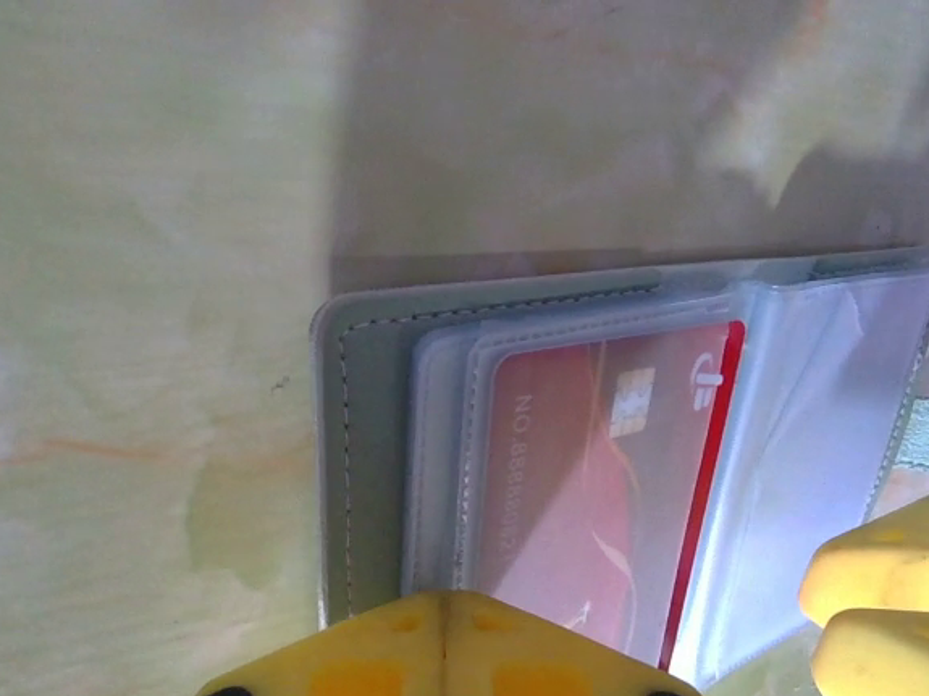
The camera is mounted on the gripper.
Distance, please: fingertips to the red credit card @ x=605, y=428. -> 0.034 metres
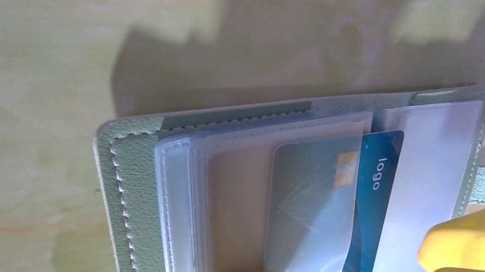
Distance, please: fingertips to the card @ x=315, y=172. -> 0.033 metres
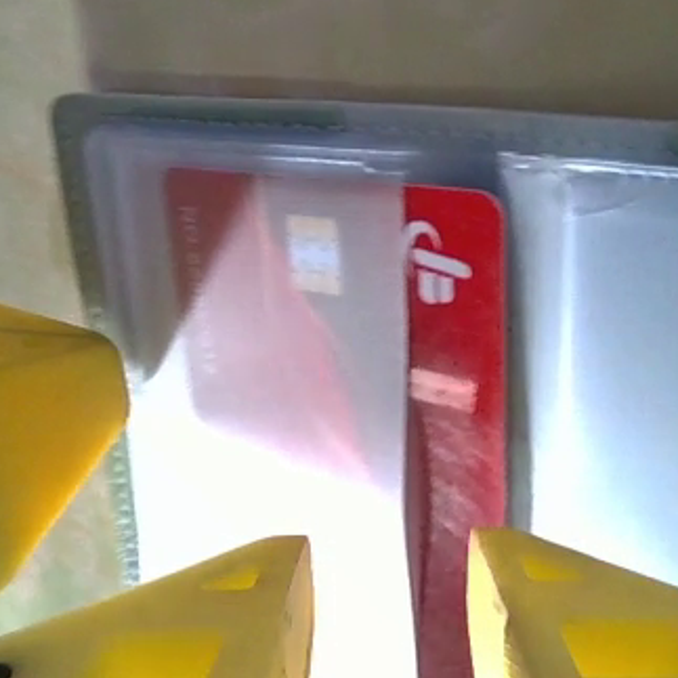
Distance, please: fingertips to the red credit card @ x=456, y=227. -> 0.041 metres
